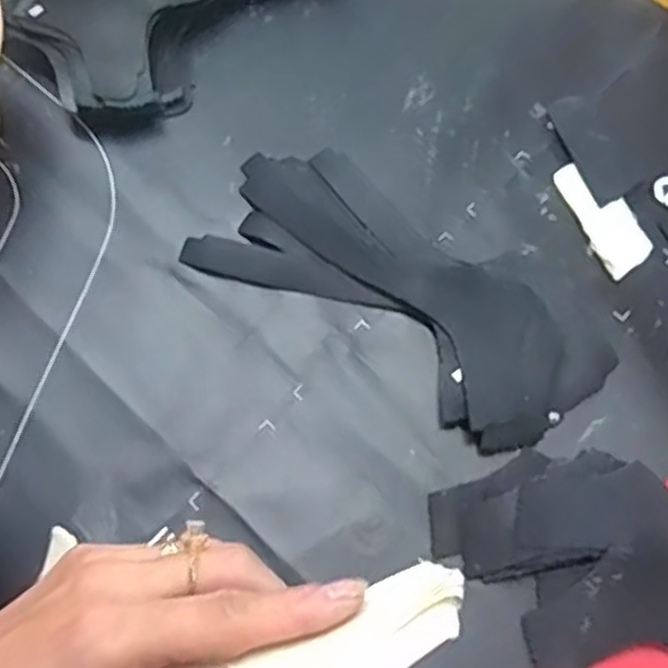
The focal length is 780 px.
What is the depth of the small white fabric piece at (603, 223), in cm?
43.3
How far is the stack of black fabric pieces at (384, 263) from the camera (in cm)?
40.7
